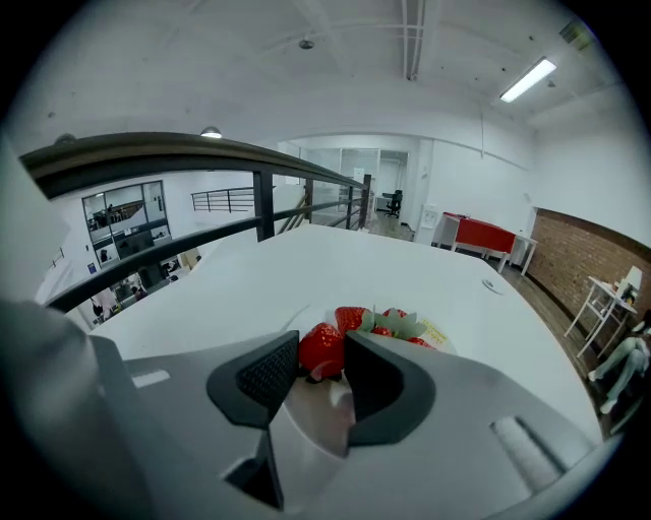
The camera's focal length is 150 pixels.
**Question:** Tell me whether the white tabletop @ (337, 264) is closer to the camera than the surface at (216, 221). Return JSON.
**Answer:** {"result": true}

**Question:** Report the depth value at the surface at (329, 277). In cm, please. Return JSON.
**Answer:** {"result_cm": 20.5}

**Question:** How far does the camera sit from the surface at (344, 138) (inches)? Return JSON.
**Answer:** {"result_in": 133.8}

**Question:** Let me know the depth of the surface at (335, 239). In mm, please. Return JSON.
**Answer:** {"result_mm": 358}

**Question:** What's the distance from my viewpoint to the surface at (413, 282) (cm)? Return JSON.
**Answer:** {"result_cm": 20.1}

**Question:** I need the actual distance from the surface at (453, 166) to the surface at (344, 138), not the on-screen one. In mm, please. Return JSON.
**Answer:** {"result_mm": 2704}

